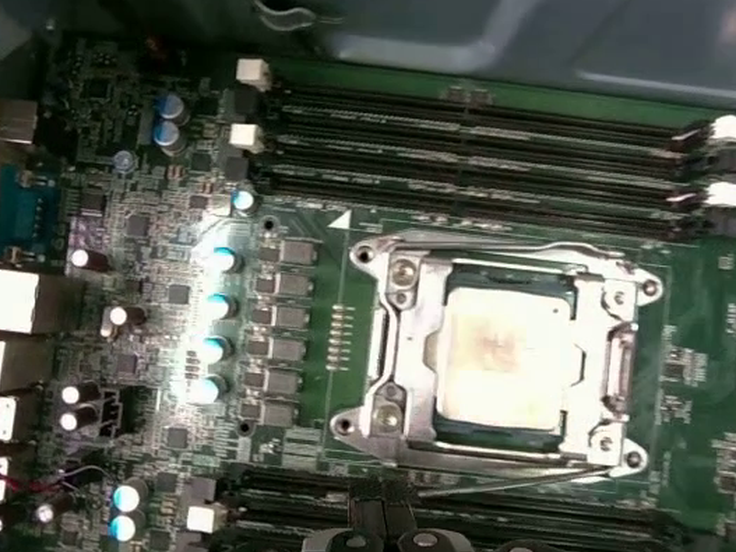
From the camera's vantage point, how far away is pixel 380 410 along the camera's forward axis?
0.172m

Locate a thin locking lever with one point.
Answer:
[516, 482]

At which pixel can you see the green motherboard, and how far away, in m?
(179, 407), 0.175 m

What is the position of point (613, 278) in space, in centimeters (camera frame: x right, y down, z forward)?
(8.0, 0.1, 18.1)

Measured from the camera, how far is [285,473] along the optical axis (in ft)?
0.570

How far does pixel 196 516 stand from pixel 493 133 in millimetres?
150

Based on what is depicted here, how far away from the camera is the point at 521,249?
0.592ft

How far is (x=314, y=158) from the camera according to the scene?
0.594ft

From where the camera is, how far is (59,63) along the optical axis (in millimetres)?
180

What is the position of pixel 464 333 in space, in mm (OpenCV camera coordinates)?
(30, 18, 173)

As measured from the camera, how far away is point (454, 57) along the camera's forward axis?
181mm

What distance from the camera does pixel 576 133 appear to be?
0.184m

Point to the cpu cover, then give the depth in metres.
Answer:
(408, 313), 0.174 metres

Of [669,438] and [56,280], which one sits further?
[669,438]

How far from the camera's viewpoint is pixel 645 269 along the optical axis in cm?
18.5

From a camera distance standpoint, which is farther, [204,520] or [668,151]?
[668,151]

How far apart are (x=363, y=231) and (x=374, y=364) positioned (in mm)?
43

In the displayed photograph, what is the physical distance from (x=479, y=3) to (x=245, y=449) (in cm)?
15.0

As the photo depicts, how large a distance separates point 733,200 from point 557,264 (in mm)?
53
